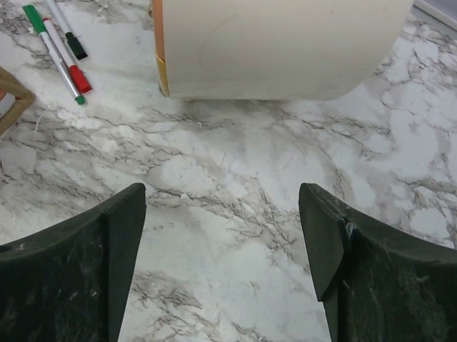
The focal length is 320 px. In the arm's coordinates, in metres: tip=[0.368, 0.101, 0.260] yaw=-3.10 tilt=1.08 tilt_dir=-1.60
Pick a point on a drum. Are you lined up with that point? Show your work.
Drum: at (284, 27)
Where the gripper would land if it went straight down: (203, 203)
Error right in the image: about 0.043 m
Error up in the image: about 0.107 m
Image right, in the arm's axes = (cos(yaw), sin(yaw)) = (cos(-3.10), sin(-3.10)) = (-0.999, -0.042)
Image up, in the arm's axes = (-sin(yaw), cos(yaw)) = (0.042, -0.999)
Move = error right * image right + error up * image up = 0.043 * (-0.999, -0.042) + 0.107 * (0.042, -0.999) = (-0.038, -0.109) m
Goal = tip + move = (0.368, 0.101) + (-0.038, -0.109) = (0.330, -0.008) m
Distance to move = sqrt((-0.038)^2 + (-0.109)^2) = 0.115 m
Lined up (within 0.02 m)? 0.115 >= 0.02, so no
